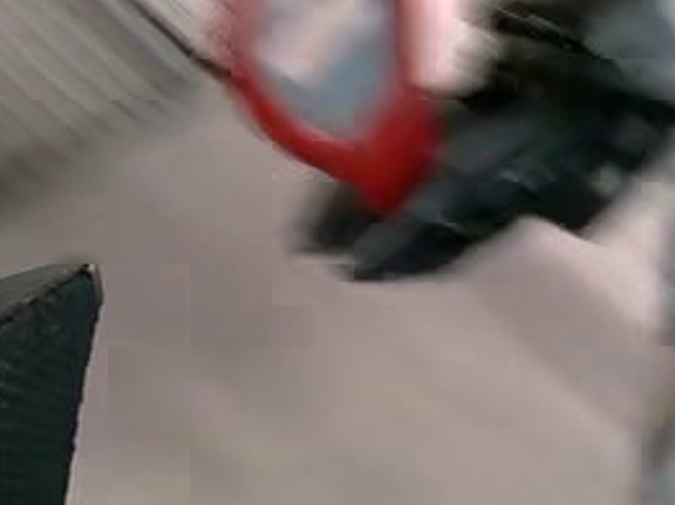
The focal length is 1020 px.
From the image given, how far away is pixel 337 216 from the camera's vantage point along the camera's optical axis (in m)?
0.264

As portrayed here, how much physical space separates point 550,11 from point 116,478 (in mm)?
155

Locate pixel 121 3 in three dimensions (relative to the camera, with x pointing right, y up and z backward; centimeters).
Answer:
(-7.8, 9.1, -36.5)

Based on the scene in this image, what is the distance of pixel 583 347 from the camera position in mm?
393

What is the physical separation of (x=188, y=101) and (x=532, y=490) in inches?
6.78

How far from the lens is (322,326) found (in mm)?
309

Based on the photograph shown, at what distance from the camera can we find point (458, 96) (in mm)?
268

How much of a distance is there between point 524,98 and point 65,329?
18.8cm

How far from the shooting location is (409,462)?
0.291 metres

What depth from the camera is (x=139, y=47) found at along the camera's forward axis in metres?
0.354

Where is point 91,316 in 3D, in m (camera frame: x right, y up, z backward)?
(-0.025, -0.006, -0.104)

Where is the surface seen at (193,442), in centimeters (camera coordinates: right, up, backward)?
(-3.5, -4.7, -25.1)

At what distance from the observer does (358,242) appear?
0.258m

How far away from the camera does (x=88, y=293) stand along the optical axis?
0.336 feet

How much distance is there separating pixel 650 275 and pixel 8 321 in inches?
16.77

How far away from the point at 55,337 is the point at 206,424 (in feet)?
0.559

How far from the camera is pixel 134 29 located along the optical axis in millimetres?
359
